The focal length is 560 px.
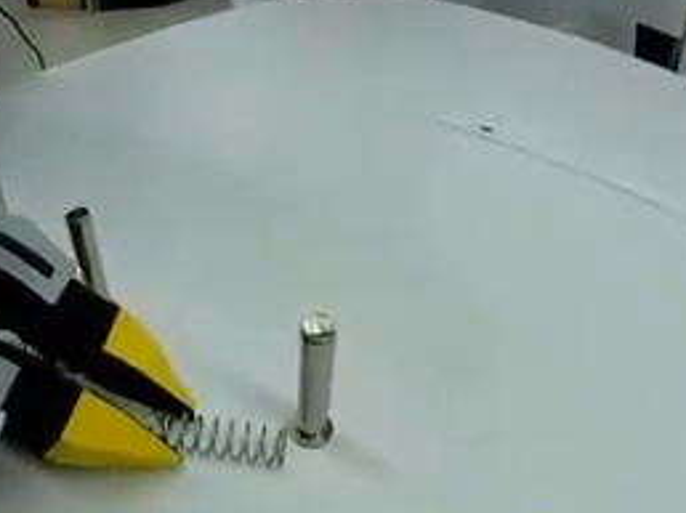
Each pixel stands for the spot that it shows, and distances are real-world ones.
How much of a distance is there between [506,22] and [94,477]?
3.219 ft

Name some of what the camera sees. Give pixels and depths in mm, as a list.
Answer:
- spring [237, 439]: 209 mm

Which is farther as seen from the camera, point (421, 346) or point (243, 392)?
point (421, 346)

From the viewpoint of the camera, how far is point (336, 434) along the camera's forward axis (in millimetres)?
215

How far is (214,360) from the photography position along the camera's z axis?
242 mm

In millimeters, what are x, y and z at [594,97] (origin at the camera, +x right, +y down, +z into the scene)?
(308, -198, 622)

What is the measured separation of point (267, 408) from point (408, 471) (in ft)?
0.208

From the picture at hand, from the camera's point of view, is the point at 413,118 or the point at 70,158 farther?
the point at 413,118

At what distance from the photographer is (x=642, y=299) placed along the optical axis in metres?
0.305

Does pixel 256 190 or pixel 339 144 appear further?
pixel 339 144

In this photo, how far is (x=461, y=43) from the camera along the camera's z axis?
74.2 cm

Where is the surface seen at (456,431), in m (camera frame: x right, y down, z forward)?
(0.048, 0.071, 0.220)

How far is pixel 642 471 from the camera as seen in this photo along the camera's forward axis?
207 millimetres

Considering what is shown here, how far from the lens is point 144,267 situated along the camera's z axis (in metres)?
0.292

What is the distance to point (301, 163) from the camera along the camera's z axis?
1.310 feet

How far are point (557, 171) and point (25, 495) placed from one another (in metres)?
0.421

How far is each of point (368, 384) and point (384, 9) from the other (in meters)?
0.821

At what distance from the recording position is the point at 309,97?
1.694 feet
